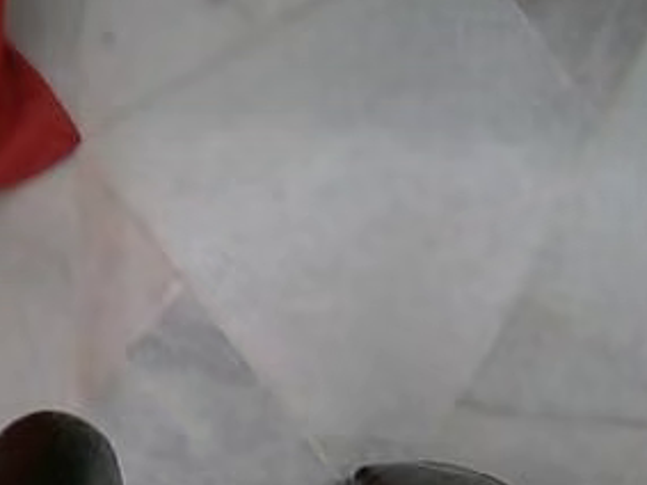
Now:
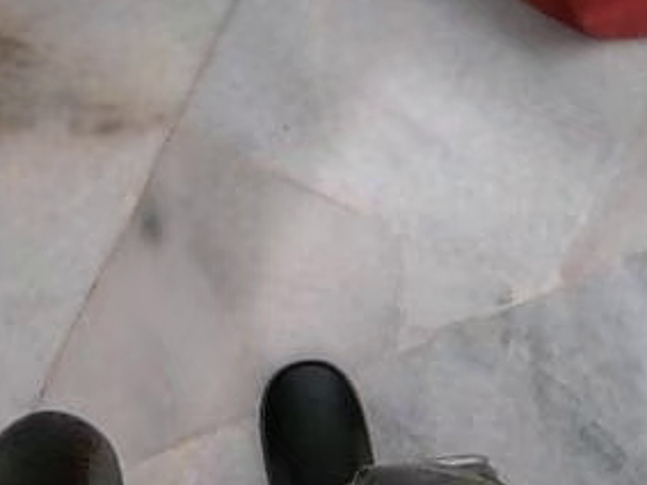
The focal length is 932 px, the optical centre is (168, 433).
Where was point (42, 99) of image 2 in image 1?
out of view
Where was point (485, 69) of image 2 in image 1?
out of view
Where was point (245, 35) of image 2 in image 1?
out of view
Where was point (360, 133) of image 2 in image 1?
out of view
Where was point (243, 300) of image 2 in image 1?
out of view
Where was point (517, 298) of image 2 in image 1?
hidden
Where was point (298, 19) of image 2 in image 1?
out of view
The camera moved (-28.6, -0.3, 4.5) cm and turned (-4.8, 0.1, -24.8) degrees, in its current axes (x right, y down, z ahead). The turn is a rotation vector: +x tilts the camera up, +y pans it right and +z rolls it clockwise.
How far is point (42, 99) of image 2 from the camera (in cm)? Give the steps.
In image 1: out of view, so can't triangulate
Estimated depth: about 61.5 cm
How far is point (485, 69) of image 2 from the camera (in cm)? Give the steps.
In image 1: out of view, so can't triangulate
Estimated depth: about 59.2 cm
